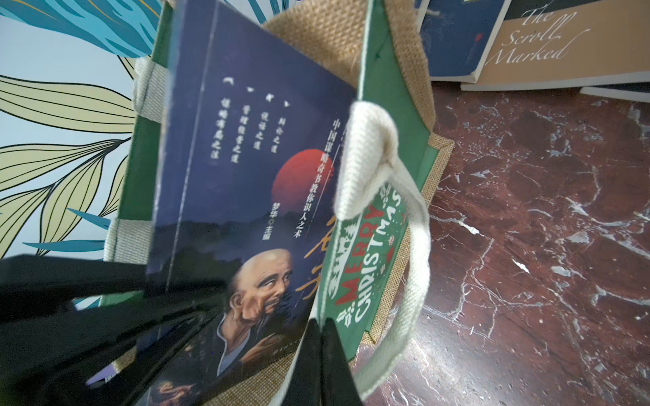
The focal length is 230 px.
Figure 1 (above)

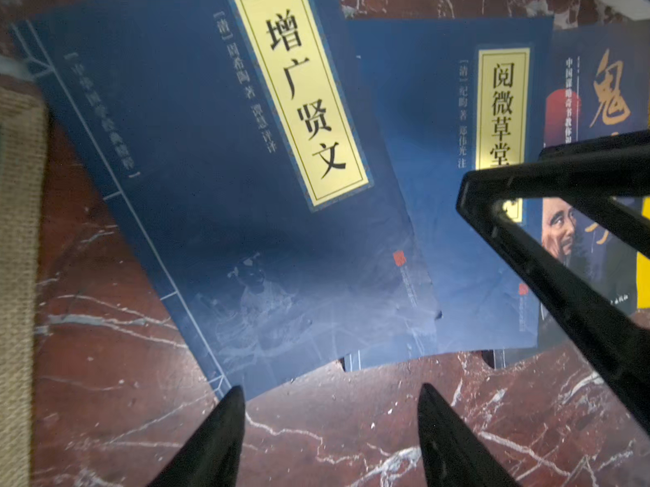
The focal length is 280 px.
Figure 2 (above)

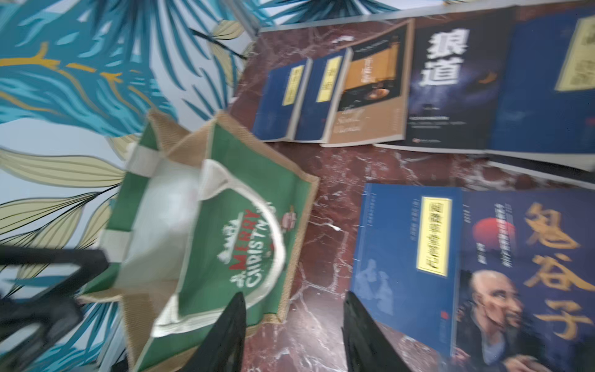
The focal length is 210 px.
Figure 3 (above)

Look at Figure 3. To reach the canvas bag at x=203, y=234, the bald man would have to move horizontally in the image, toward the left.
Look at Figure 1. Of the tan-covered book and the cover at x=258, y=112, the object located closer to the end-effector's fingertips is the cover.
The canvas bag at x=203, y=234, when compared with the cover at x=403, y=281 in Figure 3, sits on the left.
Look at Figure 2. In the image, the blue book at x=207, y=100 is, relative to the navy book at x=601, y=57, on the left.
